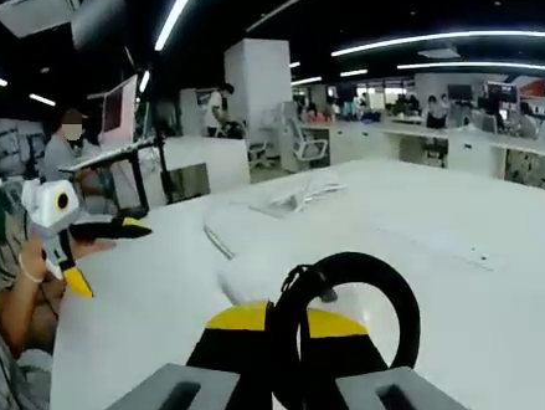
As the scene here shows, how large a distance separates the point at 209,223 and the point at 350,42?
523.7 cm

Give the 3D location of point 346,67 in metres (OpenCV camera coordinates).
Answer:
(1.594, -2.981, 4.992)

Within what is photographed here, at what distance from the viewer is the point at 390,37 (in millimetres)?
3775

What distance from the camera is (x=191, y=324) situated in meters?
0.292

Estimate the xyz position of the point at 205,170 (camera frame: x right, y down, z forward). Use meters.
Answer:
(-0.592, -0.296, 2.250)

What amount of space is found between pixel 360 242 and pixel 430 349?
0.251 metres

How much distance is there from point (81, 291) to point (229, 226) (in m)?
0.359

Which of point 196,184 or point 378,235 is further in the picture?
point 196,184

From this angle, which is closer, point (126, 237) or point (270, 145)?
point (126, 237)

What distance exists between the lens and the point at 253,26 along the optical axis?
3.910m

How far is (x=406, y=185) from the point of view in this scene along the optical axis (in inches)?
27.90

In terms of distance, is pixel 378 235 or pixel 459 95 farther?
pixel 459 95

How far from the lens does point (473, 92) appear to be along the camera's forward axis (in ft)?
11.510

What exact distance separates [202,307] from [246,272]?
77 millimetres

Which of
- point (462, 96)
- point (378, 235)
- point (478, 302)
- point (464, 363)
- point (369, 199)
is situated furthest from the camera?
point (462, 96)

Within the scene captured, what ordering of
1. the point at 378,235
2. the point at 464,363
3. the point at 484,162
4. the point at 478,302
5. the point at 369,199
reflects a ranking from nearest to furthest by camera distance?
the point at 464,363 → the point at 478,302 → the point at 378,235 → the point at 369,199 → the point at 484,162

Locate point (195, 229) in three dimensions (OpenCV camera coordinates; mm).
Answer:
(-174, 55, 576)

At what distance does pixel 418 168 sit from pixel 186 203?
33.13 inches

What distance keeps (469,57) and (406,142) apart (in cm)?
305.5

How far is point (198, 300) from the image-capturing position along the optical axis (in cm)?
34.0

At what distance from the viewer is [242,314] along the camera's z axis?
4.08 inches

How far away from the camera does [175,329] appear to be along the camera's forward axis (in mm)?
285

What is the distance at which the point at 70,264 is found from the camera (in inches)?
9.60
